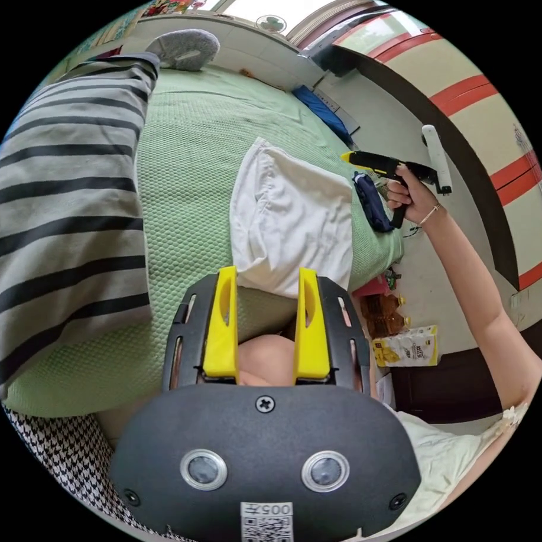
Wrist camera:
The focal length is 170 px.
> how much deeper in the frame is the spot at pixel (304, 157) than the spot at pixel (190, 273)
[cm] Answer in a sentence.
Along the optical axis, the spot at pixel (304, 157) is offset behind the spot at pixel (190, 273) by 25.6 centimeters.
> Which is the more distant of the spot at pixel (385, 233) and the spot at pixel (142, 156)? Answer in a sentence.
Comparing how far the spot at pixel (385, 233) and the spot at pixel (142, 156) are from the camera, the farther is the spot at pixel (385, 233).
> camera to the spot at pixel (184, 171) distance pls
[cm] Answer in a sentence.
The distance from the camera to the spot at pixel (184, 171) is 24.1 centimeters.
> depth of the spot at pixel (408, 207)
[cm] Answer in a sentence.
The estimated depth of the spot at pixel (408, 207) from the camera is 25.4 centimeters.
